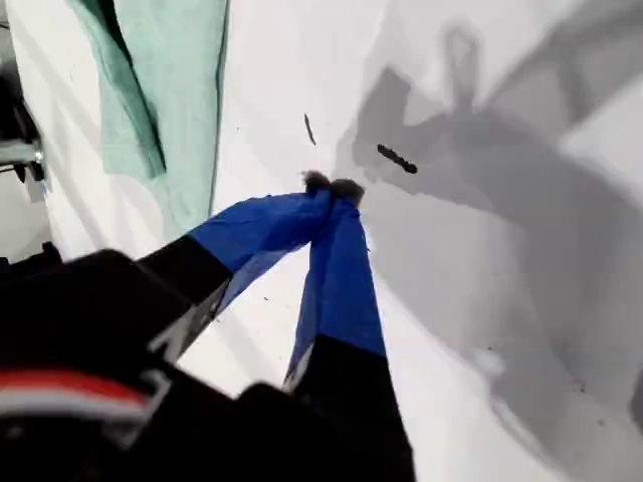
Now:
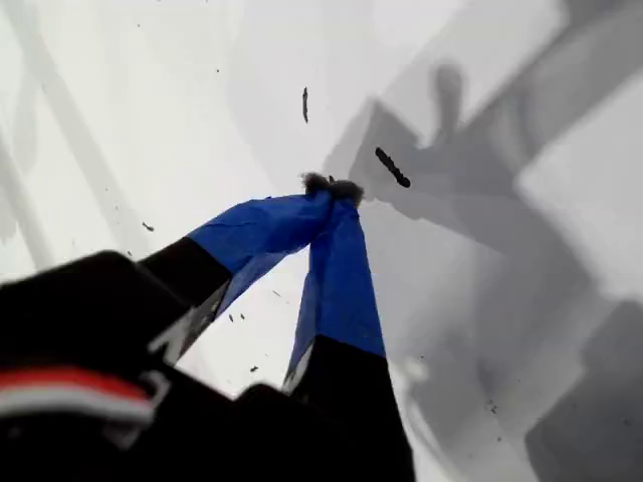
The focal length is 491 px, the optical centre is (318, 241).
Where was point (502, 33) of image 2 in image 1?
out of view
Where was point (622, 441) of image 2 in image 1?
out of view
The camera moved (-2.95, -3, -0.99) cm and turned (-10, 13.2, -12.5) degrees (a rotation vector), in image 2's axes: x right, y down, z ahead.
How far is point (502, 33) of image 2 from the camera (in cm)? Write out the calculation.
Same point in image 1: out of view, so can't triangulate
Estimated depth ~ 13.0 cm
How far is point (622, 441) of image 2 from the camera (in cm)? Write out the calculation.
Same point in image 1: out of view, so can't triangulate
Estimated depth ~ 13.9 cm
